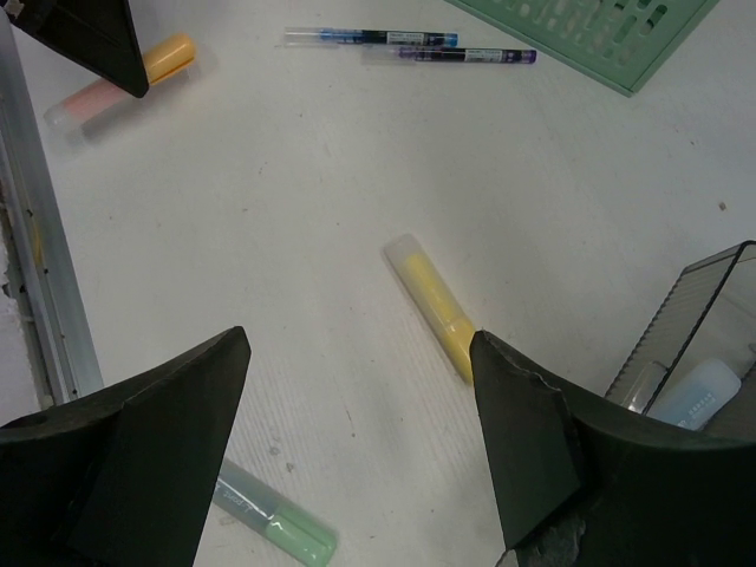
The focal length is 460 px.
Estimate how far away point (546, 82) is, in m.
0.37
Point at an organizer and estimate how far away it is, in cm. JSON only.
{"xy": [618, 41], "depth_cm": 33.5}
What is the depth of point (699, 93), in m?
0.37
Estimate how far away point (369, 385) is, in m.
0.33
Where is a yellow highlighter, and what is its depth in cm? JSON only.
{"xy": [442, 312], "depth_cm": 32.2}
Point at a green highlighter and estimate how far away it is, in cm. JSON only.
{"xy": [245, 496], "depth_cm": 31.0}
